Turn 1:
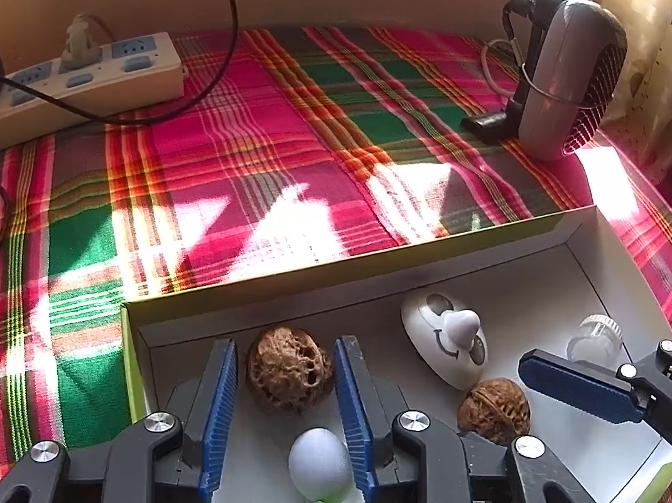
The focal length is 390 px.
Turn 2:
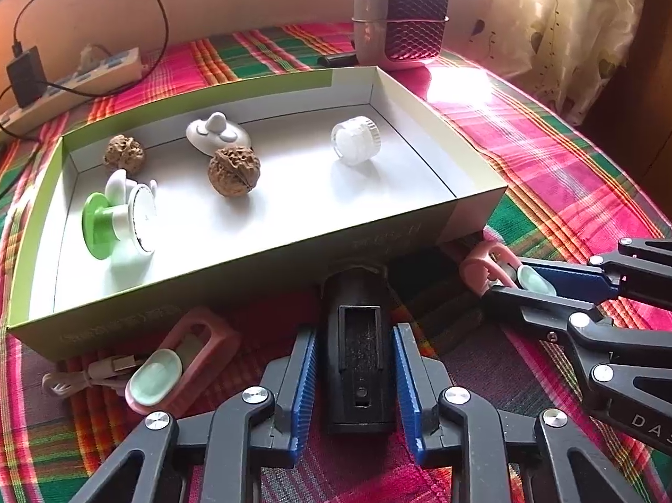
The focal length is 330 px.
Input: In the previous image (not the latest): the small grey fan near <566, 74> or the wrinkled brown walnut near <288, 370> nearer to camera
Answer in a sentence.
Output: It looks like the wrinkled brown walnut is nearer.
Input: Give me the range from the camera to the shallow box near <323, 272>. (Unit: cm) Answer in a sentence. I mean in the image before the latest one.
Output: It's 12.9 centimetres away.
